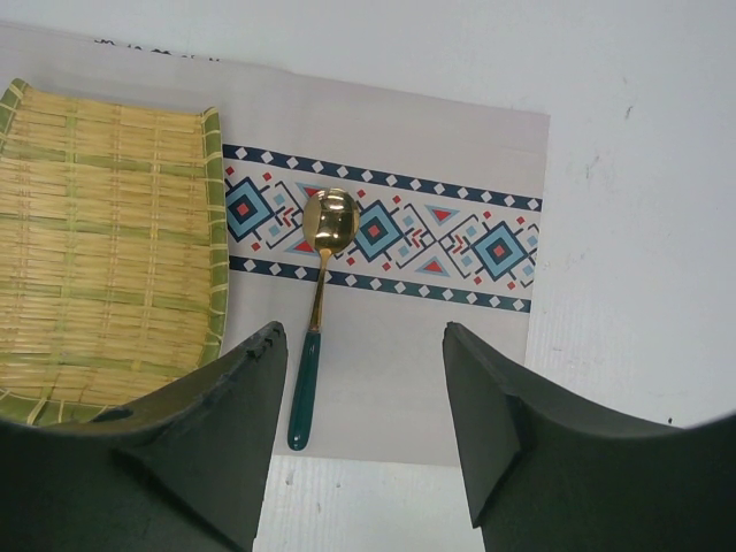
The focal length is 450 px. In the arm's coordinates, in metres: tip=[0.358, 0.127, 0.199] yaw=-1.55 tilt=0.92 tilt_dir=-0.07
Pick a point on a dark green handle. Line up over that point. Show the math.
Dark green handle: at (303, 405)
Spot straight below the gripper: (339, 311)
Offset right in the image ≈ -0.025 m
Offset up in the image ≈ -0.066 m
Image right, in the arm's axes = (cos(yaw), sin(yaw)) = (cos(-1.55), sin(-1.55)) = (0.021, -1.000)
Image up, in the arm's axes = (-sin(yaw), cos(yaw)) = (1.000, 0.021)
Move = offset right × image right + offset up × image up = -0.025 × (0.021, -1.000) + (-0.066) × (1.000, 0.021) = (-0.067, 0.024) m
Target = tip + move = (0.358, 0.127) + (-0.067, 0.024) = (0.291, 0.151) m
Distance to move = √((-0.067)² + 0.024²) = 0.071 m
Already lined up (within 0.02 m)? 0.071 ≥ 0.02, so no
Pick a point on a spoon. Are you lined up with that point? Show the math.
Spoon: at (330, 212)
Spot straight below the gripper: (339, 311)
Offset right in the image ≈ -0.008 m
Offset up in the image ≈ 0.067 m
Image right, in the arm's axes = (cos(yaw), sin(yaw)) = (cos(-1.55), sin(-1.55)) = (0.021, -1.000)
Image up, in the arm's axes = (-sin(yaw), cos(yaw)) = (1.000, 0.021)
Move = offset right × image right + offset up × image up = -0.008 × (0.021, -1.000) + 0.067 × (1.000, 0.021) = (0.067, 0.009) m
Target = tip + move = (0.358, 0.127) + (0.067, 0.009) = (0.425, 0.136) m
Distance to move = √(0.067² + 0.009²) = 0.068 m
Lined up (within 0.02 m)? 0.068 ≥ 0.02, so no
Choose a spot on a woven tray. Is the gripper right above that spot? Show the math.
Woven tray: at (113, 235)
Spot straight below the gripper: (339, 311)
Offset right in the image ≈ -0.153 m
Offset up in the image ≈ 0.053 m
Image right, in the arm's axes = (cos(yaw), sin(yaw)) = (cos(-1.55), sin(-1.55)) = (0.021, -1.000)
Image up, in the arm's axes = (-sin(yaw), cos(yaw)) = (1.000, 0.021)
Move = offset right × image right + offset up × image up = -0.153 × (0.021, -1.000) + 0.053 × (1.000, 0.021) = (0.050, 0.154) m
Target = tip + move = (0.358, 0.127) + (0.050, 0.154) = (0.408, 0.281) m
Distance to move = √(0.050² + 0.154²) = 0.162 m
Lined up (within 0.02 m)? 0.162 ≥ 0.02, so no
